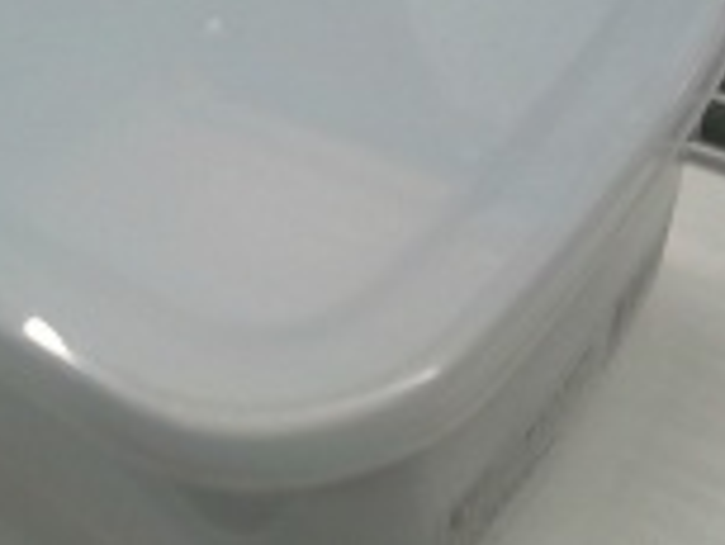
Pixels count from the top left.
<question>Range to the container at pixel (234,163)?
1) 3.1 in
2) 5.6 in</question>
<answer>2</answer>
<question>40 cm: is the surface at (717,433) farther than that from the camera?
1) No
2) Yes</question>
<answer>1</answer>
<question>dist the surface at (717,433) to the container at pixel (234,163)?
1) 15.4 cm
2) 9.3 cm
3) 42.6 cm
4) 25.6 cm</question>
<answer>2</answer>
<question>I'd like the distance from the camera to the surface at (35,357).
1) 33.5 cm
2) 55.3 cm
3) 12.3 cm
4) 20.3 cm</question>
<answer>3</answer>
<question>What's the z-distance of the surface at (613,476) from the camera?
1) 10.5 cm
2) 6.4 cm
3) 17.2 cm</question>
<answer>3</answer>
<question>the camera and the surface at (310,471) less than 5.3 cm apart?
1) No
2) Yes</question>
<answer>1</answer>
